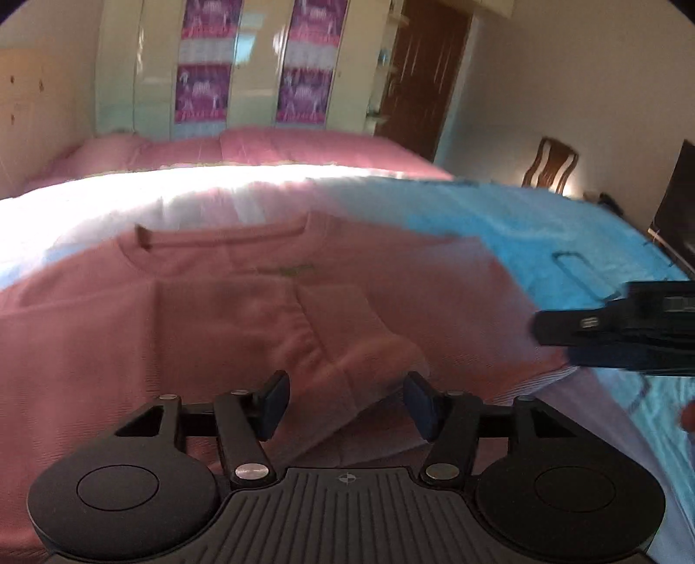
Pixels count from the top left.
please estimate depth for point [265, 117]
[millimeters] It's 2009 millimeters away.
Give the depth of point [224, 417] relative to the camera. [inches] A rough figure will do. I'd estimate 3 inches.
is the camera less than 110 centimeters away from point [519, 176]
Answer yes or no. No
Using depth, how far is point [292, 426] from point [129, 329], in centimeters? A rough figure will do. 10 centimeters
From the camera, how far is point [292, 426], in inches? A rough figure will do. 5 inches or so.
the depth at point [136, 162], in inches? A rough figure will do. About 43 inches from the camera.
